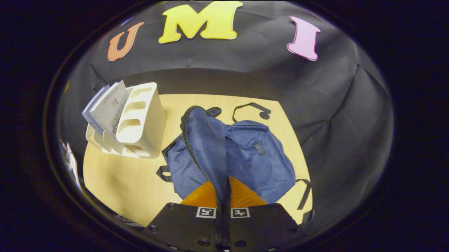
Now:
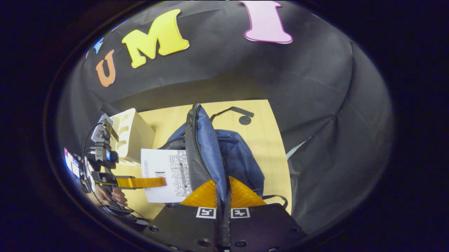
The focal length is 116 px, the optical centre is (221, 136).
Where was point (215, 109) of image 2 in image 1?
[235, 102]
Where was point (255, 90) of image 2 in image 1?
[273, 91]
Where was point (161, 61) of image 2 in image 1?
[198, 44]
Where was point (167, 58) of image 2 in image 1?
[206, 42]
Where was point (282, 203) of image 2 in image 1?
[305, 186]
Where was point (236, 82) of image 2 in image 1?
[261, 81]
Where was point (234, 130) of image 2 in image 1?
[259, 121]
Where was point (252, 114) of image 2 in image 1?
[269, 111]
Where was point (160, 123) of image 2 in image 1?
[173, 109]
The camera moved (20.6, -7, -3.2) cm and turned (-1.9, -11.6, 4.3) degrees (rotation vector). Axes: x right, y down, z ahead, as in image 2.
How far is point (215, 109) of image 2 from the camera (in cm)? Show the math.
Same point in image 1: (235, 102)
Lens distortion: too large to triangulate
Estimated depth ≈ 59.0 cm
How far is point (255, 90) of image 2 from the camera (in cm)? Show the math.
Same point in image 1: (273, 91)
Lens distortion: too large to triangulate
Estimated depth ≈ 51.5 cm
